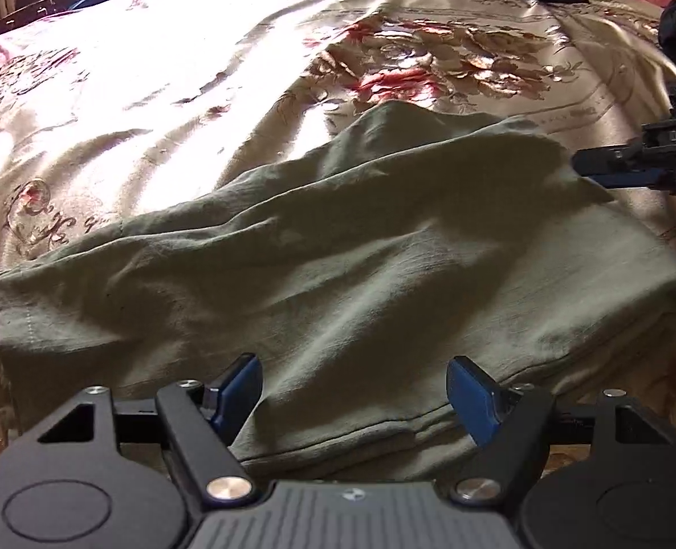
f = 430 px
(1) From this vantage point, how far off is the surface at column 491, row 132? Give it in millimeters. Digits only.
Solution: 260
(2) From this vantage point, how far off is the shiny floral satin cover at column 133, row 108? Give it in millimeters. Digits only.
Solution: 369
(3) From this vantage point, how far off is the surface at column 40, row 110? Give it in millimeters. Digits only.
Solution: 395
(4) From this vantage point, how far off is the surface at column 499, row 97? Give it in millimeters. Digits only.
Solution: 356
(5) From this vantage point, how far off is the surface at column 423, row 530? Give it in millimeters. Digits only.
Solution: 52
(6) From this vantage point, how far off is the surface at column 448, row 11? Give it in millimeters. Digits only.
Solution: 561
